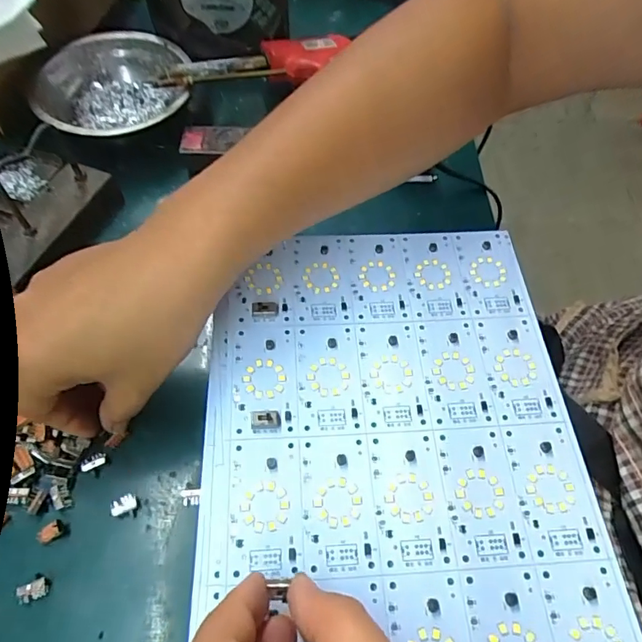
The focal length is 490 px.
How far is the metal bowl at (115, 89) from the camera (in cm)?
40.7
